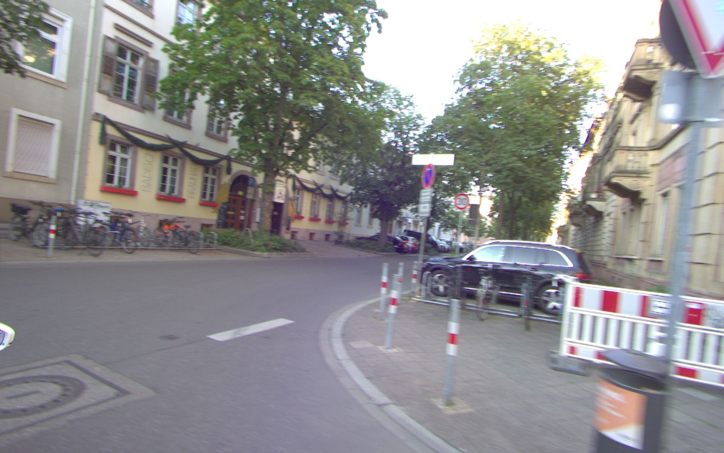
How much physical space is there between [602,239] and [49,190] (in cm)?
2629

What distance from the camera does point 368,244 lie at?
27.7 metres

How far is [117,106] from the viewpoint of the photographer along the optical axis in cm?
1565

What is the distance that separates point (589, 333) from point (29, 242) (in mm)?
14512

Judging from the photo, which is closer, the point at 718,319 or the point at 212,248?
the point at 718,319

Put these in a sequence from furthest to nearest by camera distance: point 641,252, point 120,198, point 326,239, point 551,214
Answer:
1. point 551,214
2. point 326,239
3. point 120,198
4. point 641,252

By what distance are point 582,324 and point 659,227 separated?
6803mm

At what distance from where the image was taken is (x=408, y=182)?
90.7 ft

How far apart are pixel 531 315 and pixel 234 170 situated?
62.4 feet

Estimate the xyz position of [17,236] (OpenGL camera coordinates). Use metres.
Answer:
(-9.65, 0.01, -10.37)

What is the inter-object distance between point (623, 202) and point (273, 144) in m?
16.2

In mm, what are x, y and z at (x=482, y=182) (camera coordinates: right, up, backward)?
(4485, 1961, -14096)

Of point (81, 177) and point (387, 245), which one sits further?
point (387, 245)

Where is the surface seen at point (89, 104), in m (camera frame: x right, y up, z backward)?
(-10.80, 5.01, -14.67)

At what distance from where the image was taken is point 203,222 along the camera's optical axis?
20.2 meters

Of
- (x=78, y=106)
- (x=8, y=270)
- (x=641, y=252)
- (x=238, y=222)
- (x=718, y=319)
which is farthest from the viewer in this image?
(x=238, y=222)

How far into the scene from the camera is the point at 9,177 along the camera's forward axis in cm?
1272

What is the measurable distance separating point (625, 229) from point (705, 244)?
929cm

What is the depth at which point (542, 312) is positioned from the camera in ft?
30.6

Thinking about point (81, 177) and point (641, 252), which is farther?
point (81, 177)

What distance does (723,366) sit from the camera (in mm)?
5368

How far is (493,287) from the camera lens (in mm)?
8052

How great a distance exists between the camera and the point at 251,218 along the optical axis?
23.8 m
